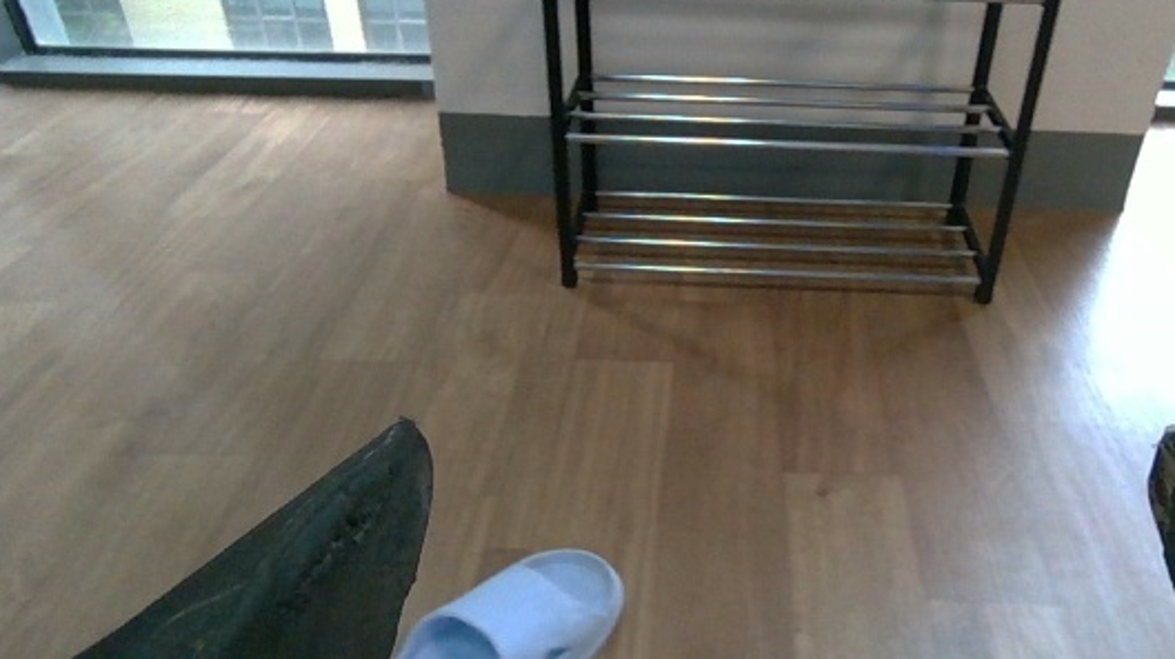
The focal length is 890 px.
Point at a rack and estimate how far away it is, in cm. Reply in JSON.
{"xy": [716, 236], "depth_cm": 113.9}
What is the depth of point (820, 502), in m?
0.74
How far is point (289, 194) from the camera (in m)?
1.22
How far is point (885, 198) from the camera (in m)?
1.24
